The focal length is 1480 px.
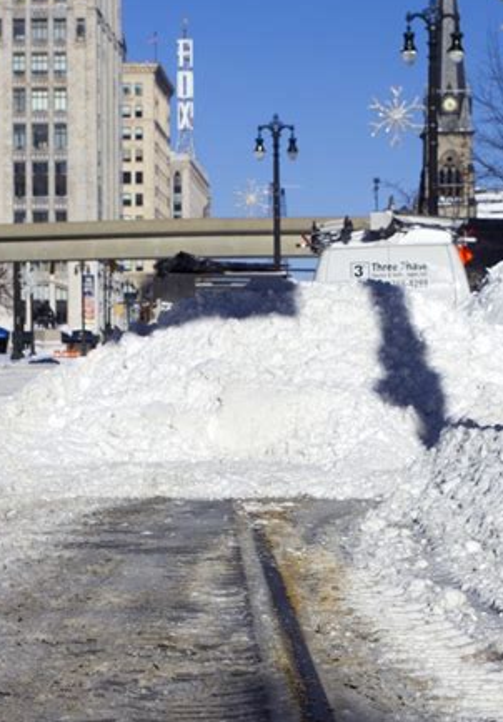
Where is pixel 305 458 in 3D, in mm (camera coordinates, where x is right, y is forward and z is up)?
(672, 18445, -1211)

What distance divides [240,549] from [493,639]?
12.9 ft

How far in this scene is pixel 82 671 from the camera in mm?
6822

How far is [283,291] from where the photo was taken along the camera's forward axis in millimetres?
21705

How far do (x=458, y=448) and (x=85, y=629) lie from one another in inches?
272

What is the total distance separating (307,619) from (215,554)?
2.76 metres

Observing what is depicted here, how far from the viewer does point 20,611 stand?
8.35 metres

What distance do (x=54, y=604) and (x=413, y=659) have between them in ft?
8.10

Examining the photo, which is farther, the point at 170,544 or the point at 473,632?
the point at 170,544

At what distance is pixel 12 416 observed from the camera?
19.8 metres

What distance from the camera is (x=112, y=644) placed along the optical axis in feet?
24.5

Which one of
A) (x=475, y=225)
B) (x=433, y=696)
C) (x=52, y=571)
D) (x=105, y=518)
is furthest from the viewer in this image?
(x=475, y=225)

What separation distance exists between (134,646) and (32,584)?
2.05m

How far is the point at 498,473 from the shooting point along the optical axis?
467 inches

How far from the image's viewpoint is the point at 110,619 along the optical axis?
8.15m

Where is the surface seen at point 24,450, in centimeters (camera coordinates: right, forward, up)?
(-284, 1850, -111)

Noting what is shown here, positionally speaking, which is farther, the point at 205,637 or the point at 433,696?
the point at 205,637

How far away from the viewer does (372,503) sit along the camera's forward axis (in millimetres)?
14433

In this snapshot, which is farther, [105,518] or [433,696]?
[105,518]

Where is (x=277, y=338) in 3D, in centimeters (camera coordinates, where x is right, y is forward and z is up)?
(36, 2075, 31)

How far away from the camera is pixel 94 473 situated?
1699 centimetres

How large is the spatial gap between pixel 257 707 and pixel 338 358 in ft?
47.1

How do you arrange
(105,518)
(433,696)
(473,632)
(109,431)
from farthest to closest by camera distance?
(109,431) → (105,518) → (473,632) → (433,696)
